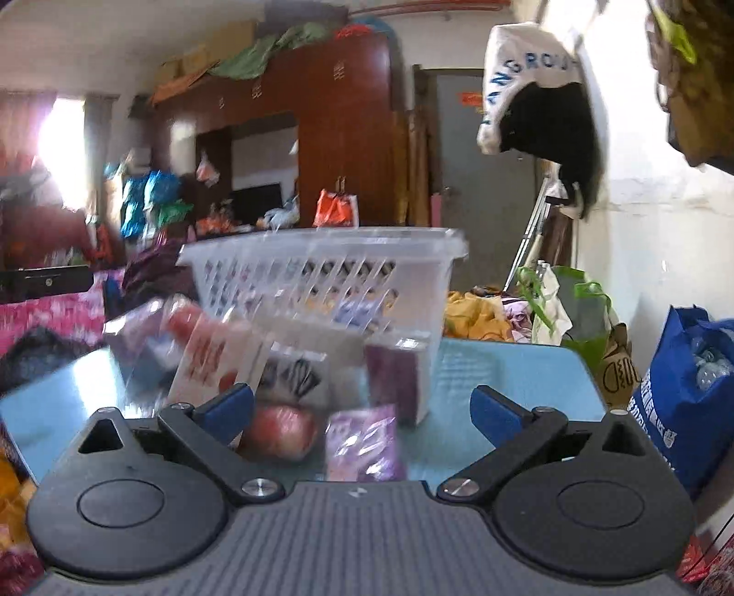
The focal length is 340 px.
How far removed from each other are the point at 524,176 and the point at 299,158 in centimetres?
179.5

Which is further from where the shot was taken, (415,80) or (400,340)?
(415,80)

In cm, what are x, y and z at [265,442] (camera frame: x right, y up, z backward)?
(-5.9, -8.2, -18.9)

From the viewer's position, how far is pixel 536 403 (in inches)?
9.91

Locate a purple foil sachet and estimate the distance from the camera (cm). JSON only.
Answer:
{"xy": [363, 443], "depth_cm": 17.1}

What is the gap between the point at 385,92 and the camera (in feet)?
7.117

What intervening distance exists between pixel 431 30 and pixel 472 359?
3252mm

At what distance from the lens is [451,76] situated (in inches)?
89.22

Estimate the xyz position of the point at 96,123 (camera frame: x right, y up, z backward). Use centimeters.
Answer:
(-287.9, 197.7, -242.2)

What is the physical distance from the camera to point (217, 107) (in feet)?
8.469

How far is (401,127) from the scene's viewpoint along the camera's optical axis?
240.6cm

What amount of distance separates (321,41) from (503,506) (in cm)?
304.7

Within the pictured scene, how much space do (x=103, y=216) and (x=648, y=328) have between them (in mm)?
4249

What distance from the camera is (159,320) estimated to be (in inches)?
10.28

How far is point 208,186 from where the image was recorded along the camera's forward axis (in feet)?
9.842

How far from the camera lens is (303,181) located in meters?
2.554

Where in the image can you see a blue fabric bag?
(684, 404)

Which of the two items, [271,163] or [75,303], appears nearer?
[75,303]

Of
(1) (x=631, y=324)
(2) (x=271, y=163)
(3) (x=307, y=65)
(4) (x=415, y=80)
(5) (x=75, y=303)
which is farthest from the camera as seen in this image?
(2) (x=271, y=163)
